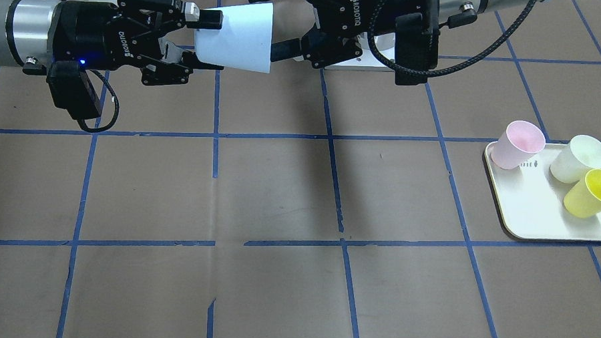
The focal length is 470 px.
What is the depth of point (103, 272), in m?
0.817
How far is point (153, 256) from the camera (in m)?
0.833
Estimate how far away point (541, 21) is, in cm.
119.3
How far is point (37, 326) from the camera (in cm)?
76.5
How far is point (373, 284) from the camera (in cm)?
83.0
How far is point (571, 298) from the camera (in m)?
0.831
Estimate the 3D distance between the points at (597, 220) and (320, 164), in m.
0.547
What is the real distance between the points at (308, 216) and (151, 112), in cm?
39.9
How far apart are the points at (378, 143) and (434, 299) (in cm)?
33.0
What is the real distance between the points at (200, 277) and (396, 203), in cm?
40.4
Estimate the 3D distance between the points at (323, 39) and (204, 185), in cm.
46.7
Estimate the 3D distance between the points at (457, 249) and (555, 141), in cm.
36.0
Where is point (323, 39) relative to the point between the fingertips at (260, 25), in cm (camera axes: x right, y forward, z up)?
6.9, 0.0, -1.6
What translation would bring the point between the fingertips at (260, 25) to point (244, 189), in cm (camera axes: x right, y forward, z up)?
-2.4, 40.4, -19.1
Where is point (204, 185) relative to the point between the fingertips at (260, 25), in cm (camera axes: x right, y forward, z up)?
-10.0, 40.2, -18.3
